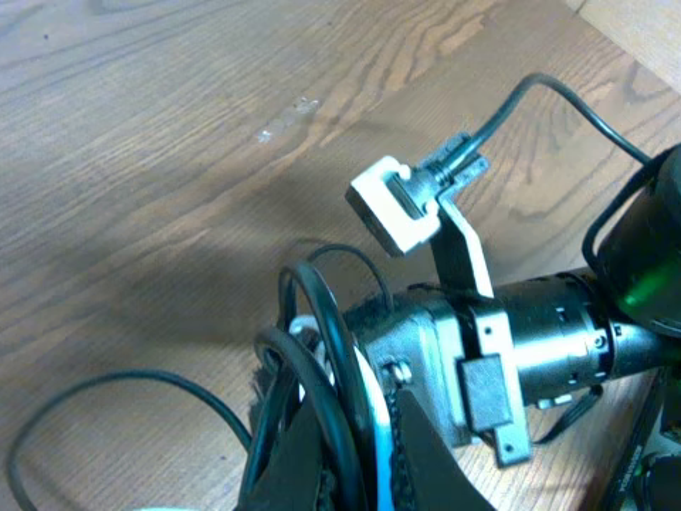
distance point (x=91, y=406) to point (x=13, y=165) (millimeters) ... 206
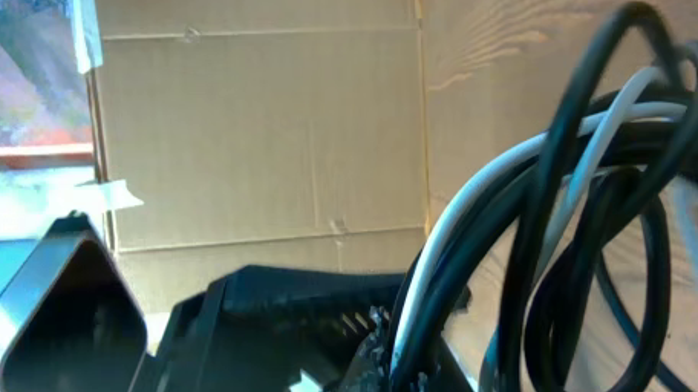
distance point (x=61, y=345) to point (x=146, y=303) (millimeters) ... 895
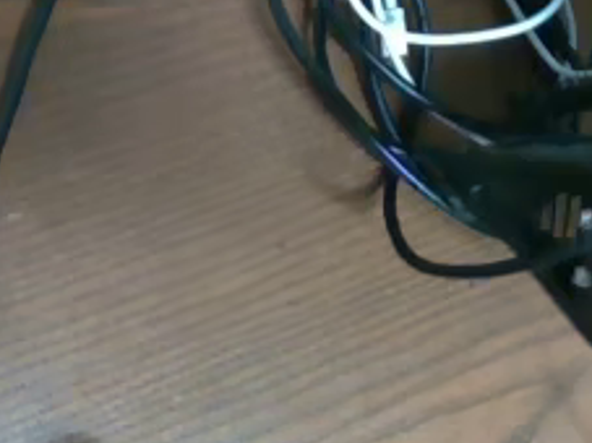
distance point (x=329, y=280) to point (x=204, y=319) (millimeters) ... 49
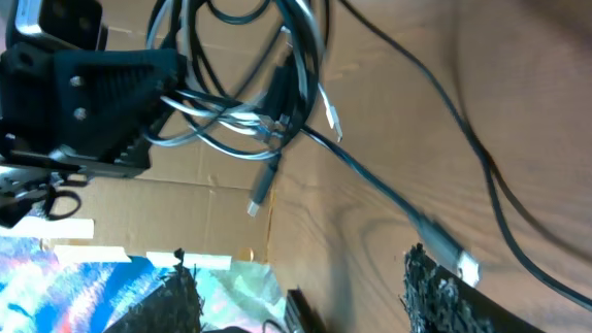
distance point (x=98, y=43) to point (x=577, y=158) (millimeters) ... 305
